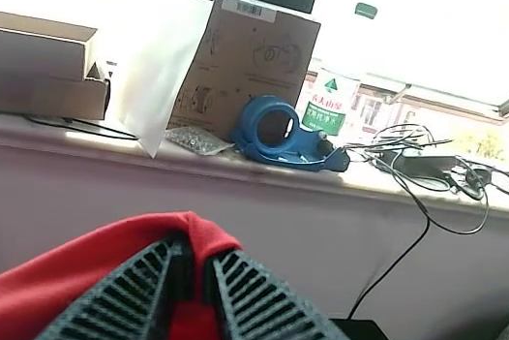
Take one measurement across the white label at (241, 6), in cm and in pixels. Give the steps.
Actual span ≈ 7.1 cm
Opposite edges: (223, 2), (275, 16)
Span in the image = √((275 - 223)² + (16 - 2)²) = 54 px
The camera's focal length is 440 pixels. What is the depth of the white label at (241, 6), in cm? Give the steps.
Distance = focal length × actual span / span in the image = 440 × 7.1 / 54 = 57.9 cm
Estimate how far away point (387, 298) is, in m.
0.766
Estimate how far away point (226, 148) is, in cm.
61.9
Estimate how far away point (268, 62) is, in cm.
60.2
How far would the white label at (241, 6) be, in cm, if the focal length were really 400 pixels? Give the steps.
Distance = focal length × actual span / span in the image = 400 × 7.1 / 54 = 52.6 cm
